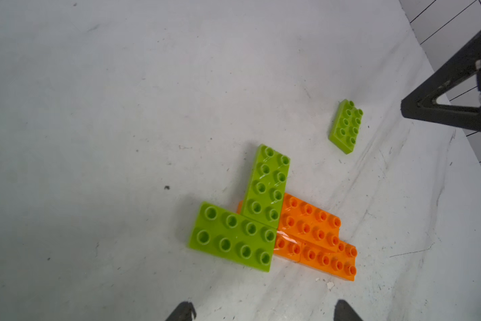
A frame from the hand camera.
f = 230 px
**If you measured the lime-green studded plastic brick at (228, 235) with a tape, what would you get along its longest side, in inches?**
2.4

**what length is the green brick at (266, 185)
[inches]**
2.4

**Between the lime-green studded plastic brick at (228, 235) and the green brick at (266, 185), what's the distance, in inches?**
2.0

